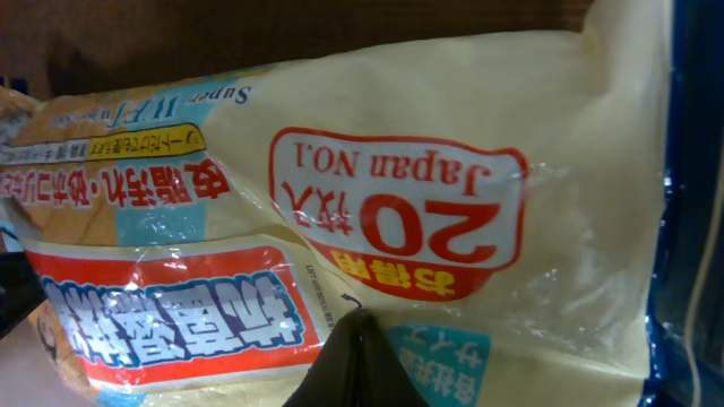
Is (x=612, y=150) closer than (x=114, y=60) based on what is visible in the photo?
Yes

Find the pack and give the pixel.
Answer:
(454, 135)

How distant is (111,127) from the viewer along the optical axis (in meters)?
0.09

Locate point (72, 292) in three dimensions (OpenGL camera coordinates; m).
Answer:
(-0.075, -0.024, -0.095)

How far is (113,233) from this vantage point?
0.290 feet

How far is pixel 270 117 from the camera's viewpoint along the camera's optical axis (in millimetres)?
78

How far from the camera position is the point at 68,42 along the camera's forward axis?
0.14 meters

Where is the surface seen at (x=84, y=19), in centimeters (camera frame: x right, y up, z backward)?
(-9.6, 6.4, -12.7)

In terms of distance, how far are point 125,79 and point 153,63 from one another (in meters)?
0.02

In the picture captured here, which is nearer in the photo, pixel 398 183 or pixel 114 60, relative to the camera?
pixel 398 183

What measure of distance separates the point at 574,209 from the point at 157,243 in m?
0.09

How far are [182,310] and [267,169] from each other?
0.04m

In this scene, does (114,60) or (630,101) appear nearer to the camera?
(630,101)

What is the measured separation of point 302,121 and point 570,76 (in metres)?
0.05

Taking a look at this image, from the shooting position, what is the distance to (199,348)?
95 millimetres

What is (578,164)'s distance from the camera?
2.65 inches

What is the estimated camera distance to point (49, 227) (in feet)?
0.30

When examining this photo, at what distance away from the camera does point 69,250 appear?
0.300 ft
